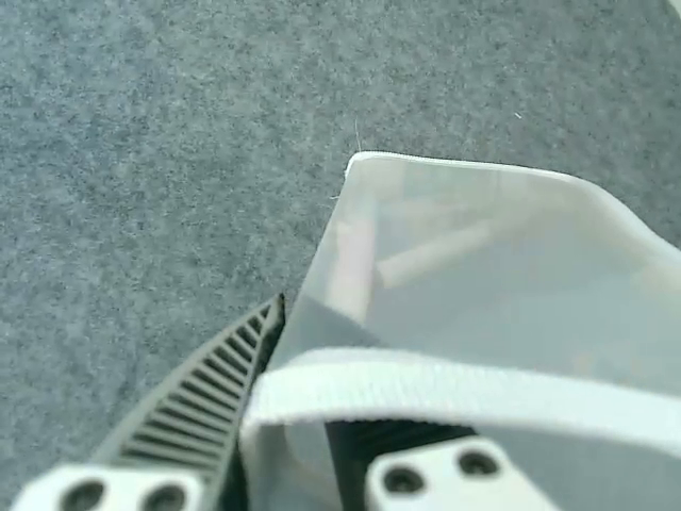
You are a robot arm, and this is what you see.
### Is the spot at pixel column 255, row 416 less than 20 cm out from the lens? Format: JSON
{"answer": true}

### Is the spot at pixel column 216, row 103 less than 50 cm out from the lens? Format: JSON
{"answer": true}

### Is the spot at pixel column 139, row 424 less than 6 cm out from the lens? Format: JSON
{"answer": false}

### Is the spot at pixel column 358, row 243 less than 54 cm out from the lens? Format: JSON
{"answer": true}

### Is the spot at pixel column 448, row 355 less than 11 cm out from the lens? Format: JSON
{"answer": false}

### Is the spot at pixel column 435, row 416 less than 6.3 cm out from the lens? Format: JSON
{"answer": false}

